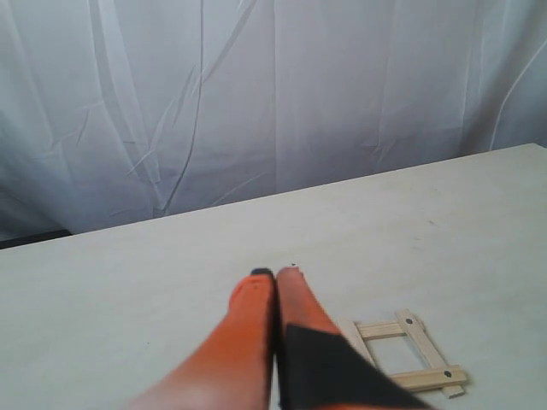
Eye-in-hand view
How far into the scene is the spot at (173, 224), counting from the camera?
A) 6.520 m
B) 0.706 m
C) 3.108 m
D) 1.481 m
B
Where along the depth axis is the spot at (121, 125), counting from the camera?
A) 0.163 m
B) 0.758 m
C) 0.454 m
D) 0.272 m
B
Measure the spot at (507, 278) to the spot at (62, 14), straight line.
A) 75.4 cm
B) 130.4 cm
A
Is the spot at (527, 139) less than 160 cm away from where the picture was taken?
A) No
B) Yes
B
